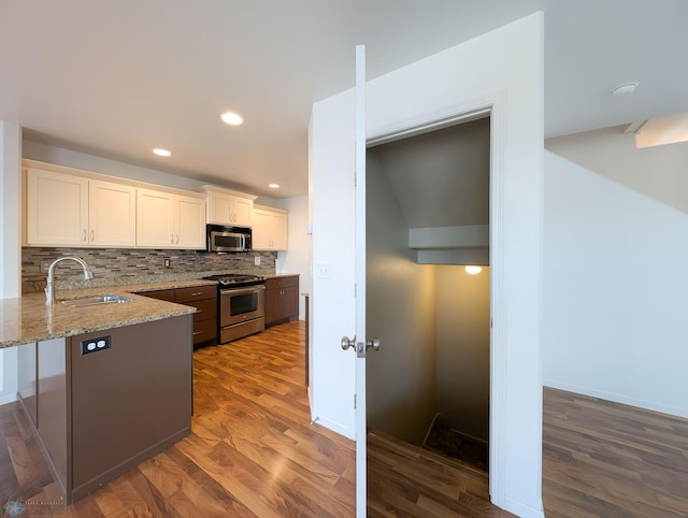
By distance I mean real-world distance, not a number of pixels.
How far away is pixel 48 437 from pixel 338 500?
69.7 inches

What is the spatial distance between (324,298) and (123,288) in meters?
2.74

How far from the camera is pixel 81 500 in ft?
4.42

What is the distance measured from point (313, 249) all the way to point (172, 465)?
1.64 m

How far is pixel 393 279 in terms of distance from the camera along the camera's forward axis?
242cm

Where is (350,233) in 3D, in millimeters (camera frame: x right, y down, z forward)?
(50, -180, 1808)

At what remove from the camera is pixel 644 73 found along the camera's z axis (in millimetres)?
1588

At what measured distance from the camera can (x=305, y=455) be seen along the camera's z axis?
1.66 meters

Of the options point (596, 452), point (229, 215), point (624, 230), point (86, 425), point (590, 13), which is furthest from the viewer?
point (229, 215)

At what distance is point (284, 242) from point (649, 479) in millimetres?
4978

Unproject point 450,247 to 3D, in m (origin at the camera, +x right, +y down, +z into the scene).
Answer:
(1.10, -0.12, 2.60)

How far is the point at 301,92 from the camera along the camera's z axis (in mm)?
1803

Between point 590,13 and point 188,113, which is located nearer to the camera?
point 590,13

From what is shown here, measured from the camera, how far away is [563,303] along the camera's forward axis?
2512 mm

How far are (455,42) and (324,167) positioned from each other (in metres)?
1.05

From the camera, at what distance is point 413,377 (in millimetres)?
2771

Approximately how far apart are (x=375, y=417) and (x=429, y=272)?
1773 millimetres

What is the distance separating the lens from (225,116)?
2.09 meters

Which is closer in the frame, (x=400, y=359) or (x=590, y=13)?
(x=590, y=13)

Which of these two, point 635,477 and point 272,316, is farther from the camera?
point 272,316

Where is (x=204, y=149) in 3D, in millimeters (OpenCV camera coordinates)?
(-1532, -1201, 2785)

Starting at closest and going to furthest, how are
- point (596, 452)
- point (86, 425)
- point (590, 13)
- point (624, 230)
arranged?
point (590, 13), point (86, 425), point (596, 452), point (624, 230)

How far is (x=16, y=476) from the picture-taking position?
4.80ft
